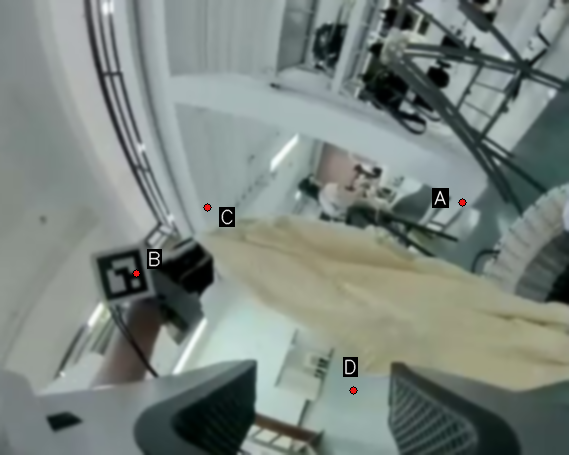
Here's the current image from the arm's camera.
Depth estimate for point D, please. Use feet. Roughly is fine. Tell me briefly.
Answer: Estimated at 6 feet.
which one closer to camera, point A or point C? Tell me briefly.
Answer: Point A is nearer.
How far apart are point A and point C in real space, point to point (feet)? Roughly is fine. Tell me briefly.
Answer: About 9 feet.
